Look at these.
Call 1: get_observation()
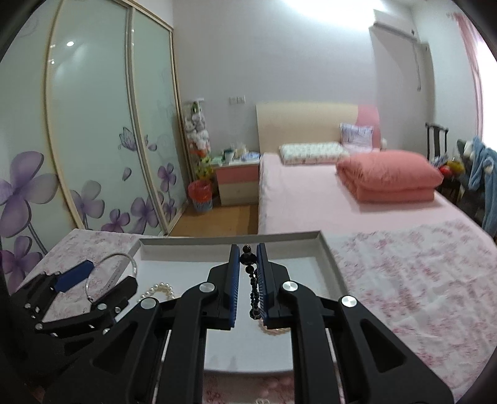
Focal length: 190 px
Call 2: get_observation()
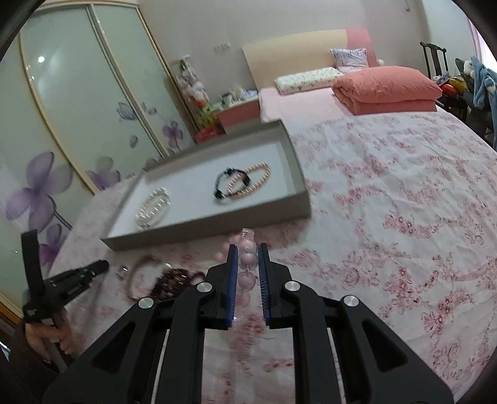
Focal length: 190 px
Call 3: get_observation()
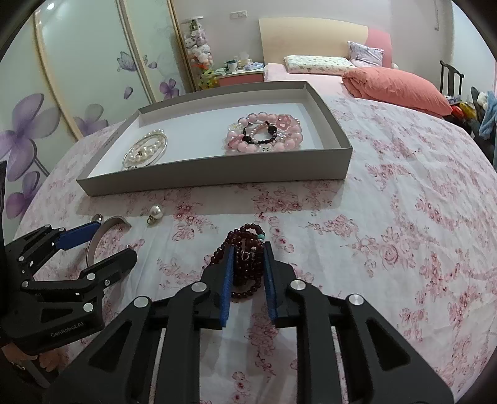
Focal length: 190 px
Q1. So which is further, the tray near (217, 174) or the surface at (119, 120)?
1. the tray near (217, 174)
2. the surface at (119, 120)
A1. 2

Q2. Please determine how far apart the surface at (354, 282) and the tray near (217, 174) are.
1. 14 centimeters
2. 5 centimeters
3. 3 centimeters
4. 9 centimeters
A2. 1

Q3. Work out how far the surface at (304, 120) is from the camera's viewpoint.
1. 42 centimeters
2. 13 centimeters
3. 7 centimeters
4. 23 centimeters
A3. 4

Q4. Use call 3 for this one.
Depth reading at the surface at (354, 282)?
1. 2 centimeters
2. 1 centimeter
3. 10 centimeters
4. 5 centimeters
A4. 3

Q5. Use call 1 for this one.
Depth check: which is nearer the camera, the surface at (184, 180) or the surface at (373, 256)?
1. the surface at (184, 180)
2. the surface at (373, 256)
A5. 2

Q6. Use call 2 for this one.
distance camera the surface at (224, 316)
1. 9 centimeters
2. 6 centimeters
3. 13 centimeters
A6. 2

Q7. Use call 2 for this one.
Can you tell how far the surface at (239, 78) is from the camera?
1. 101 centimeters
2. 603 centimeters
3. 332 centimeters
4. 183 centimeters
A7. 4

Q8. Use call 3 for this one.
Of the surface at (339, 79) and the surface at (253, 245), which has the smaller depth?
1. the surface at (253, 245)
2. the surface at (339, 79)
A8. 1

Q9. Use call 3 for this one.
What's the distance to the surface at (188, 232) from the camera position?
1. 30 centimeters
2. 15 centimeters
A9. 2

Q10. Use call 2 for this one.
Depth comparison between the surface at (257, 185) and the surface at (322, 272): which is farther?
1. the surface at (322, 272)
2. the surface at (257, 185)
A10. 2

